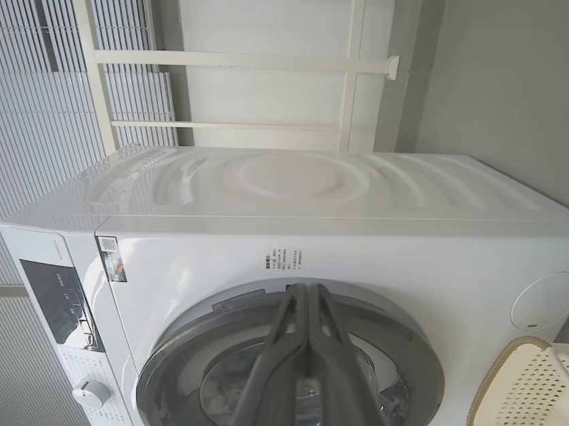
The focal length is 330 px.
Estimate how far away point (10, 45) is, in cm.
94.7
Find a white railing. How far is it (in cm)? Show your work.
Pixel: (351, 65)
Edge pixels: (87, 75), (395, 75)
Span in the image = 395 − 87 = 308 px
Actual span ≈ 87.5 cm
Depth = focal length × actual span / span in the image = 330 × 87.5 / 308 = 93.8 cm
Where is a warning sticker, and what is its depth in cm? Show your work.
Pixel: (282, 258)
Edge pixels: (265, 259), (303, 259)
Span in the image = 303 − 265 = 38 px
Actual span ≈ 4.6 cm
Depth = focal length × actual span / span in the image = 330 × 4.6 / 38 = 39.9 cm
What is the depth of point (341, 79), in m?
1.019
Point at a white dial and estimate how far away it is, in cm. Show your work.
Pixel: (90, 392)
Edge pixels: (73, 388), (107, 399)
Span in the image = √((107 − 73)² + (399 − 388)²) = 36 px
Actual span ≈ 5.6 cm
Depth = focal length × actual span / span in the image = 330 × 5.6 / 36 = 51.3 cm
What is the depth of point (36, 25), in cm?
92.8
